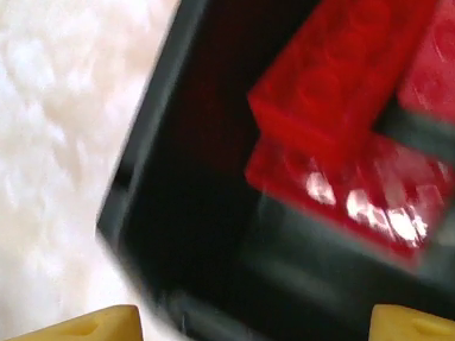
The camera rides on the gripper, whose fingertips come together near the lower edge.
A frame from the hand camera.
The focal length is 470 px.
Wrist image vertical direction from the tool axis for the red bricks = up
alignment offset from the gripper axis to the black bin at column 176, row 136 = left by 2.3 cm, up by 1.7 cm
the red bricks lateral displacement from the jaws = right by 2.9 cm
